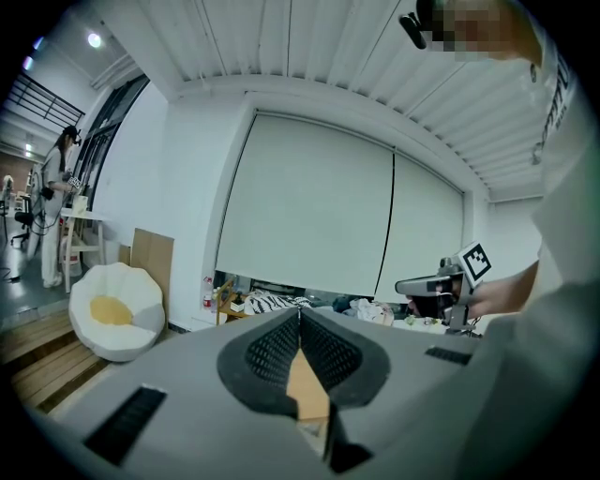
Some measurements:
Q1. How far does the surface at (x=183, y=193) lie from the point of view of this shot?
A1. ~1062 millimetres

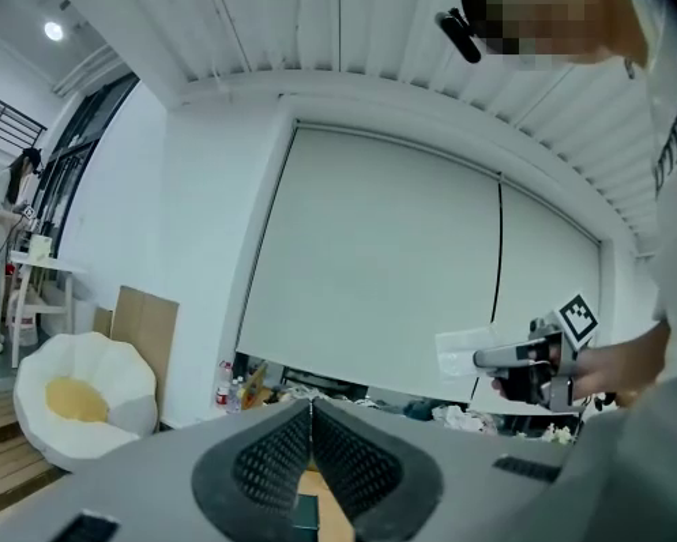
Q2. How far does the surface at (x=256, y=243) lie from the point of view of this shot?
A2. ~1336 millimetres

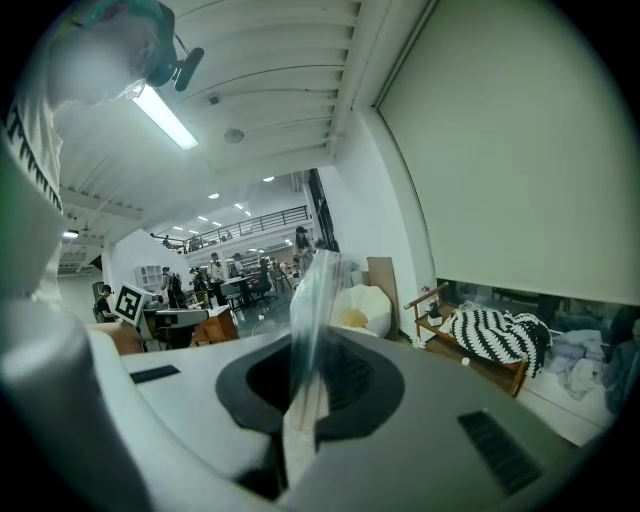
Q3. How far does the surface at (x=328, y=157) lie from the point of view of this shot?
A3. ~2287 millimetres

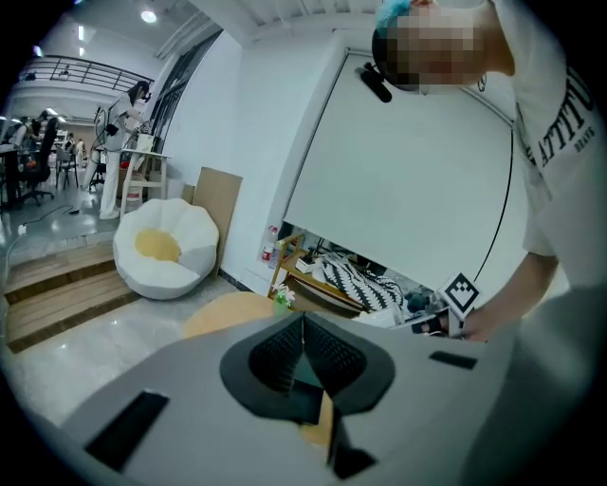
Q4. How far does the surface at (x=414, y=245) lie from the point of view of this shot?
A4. ~926 millimetres

